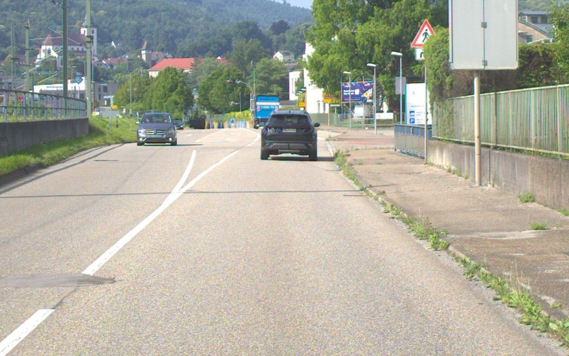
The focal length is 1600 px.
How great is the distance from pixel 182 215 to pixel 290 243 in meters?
5.22

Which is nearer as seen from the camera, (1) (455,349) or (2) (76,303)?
(1) (455,349)

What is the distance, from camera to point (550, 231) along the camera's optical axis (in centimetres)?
2013

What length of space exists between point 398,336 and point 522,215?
11.8 m

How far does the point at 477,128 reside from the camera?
3596cm

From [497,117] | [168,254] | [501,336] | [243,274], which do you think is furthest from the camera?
[497,117]

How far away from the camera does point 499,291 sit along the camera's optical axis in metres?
14.2

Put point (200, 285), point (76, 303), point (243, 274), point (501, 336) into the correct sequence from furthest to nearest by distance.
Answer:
point (243, 274), point (200, 285), point (76, 303), point (501, 336)

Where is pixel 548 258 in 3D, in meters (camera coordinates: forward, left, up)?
(16.40, -2.71, -0.82)

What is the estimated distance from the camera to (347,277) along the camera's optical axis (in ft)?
50.3

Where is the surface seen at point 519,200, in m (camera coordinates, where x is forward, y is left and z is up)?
(26.03, -3.84, -0.36)

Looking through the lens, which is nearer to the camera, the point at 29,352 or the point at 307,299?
the point at 29,352

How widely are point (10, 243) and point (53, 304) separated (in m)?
6.09

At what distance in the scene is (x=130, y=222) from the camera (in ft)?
75.1

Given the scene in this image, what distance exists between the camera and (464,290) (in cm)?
1431

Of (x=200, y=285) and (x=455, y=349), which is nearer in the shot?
(x=455, y=349)

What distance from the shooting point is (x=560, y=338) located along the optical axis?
11.2 metres

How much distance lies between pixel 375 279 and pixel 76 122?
5098 cm

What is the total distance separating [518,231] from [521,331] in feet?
28.5

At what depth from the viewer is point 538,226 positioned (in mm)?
20888

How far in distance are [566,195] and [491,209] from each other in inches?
62.4

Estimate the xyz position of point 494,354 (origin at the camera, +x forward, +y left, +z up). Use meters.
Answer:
(10.48, -1.37, -1.15)

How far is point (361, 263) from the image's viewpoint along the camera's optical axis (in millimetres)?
16933
